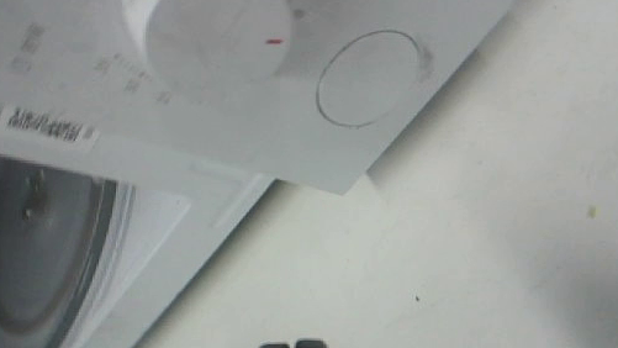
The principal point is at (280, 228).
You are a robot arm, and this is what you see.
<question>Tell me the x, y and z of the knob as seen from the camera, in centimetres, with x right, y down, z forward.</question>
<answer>[-1.6, -4.7, 13.9]</answer>
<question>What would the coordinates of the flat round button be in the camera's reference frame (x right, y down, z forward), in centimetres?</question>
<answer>[2.8, -4.6, 18.8]</answer>
